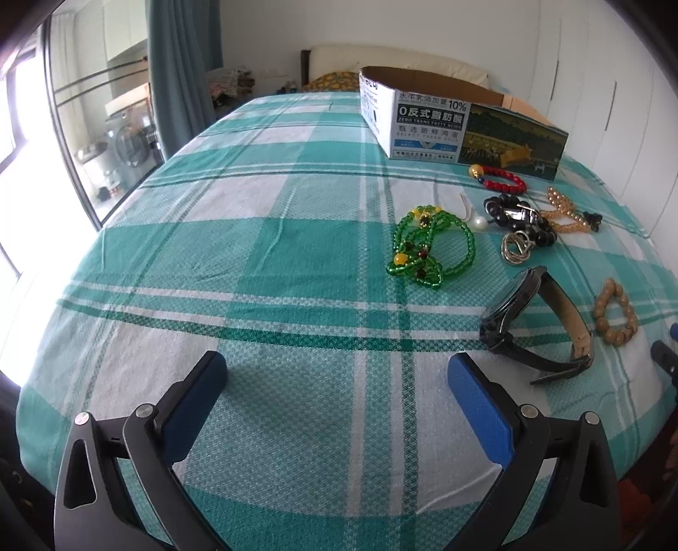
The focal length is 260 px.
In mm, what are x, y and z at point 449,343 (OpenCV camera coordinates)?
(57, 31, 120)

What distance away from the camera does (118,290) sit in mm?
140

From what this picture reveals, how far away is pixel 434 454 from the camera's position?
85 mm

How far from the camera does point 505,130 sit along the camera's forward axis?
22.4 cm

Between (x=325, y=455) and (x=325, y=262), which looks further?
(x=325, y=262)

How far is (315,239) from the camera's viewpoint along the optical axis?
0.171m

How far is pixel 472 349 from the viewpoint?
0.117m

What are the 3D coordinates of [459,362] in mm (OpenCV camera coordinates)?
(52, 34, 98)

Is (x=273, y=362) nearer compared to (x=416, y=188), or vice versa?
(x=273, y=362)

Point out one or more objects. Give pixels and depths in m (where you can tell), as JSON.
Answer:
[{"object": "black wristwatch", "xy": [534, 321], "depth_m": 0.126}, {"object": "green bead strand", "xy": [423, 248]}, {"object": "silver chain", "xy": [514, 248]}]

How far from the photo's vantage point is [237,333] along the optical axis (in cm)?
12.4

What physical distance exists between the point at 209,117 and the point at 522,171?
195.6 cm

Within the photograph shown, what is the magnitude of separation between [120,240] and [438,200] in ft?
0.952

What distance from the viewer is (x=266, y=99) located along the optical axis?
0.572 m

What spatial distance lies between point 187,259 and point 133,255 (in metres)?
0.061

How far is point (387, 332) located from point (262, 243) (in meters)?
0.099

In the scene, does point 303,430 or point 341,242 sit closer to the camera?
point 303,430

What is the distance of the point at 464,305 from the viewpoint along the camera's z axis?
0.444 feet
